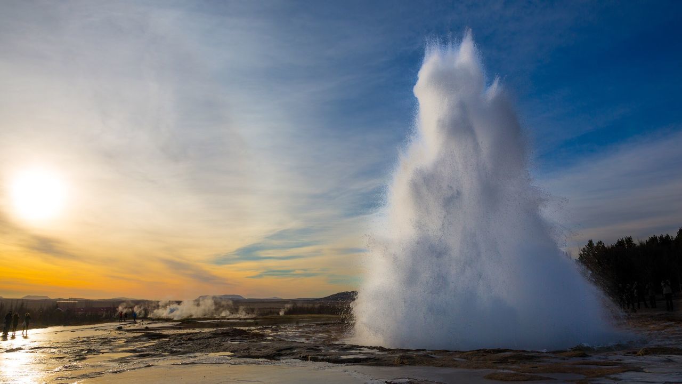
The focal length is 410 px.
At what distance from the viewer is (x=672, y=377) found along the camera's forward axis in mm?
11125

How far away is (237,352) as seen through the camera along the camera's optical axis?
2138 centimetres

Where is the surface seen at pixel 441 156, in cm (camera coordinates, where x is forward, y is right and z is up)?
(2608, 636, 226)

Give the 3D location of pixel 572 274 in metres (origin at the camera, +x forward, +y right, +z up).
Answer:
(22.80, 12.74, -4.53)

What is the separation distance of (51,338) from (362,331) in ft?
81.1

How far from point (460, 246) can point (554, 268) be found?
203 inches

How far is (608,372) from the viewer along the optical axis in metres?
12.2

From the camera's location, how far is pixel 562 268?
894 inches

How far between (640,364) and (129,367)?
18.7 meters

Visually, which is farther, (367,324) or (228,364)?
(367,324)

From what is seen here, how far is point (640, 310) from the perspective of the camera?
155ft

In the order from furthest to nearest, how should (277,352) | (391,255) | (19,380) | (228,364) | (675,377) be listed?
(391,255)
(277,352)
(228,364)
(19,380)
(675,377)

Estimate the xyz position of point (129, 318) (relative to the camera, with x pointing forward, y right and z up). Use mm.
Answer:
(76688, -39111, -23329)

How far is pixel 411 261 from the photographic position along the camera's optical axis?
23250 millimetres

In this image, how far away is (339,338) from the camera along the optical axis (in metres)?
28.0

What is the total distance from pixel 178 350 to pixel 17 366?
731 cm

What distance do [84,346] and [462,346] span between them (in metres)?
22.6

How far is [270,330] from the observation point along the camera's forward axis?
4047 centimetres

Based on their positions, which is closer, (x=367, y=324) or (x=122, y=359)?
(x=122, y=359)

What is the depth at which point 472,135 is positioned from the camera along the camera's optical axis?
26047mm

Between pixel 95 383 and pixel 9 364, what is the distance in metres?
9.02

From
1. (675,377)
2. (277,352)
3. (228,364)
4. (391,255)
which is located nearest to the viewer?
(675,377)

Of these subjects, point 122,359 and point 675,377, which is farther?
point 122,359
